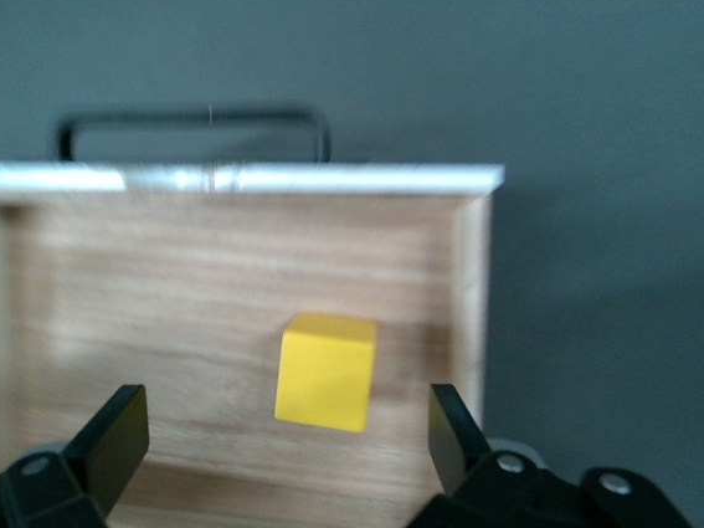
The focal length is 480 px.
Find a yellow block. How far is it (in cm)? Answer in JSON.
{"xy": [327, 350], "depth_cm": 26.8}
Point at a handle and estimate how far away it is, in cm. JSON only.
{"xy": [322, 152], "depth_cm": 39.2}
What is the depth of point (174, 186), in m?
0.265
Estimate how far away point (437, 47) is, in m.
0.367
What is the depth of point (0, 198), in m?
0.296
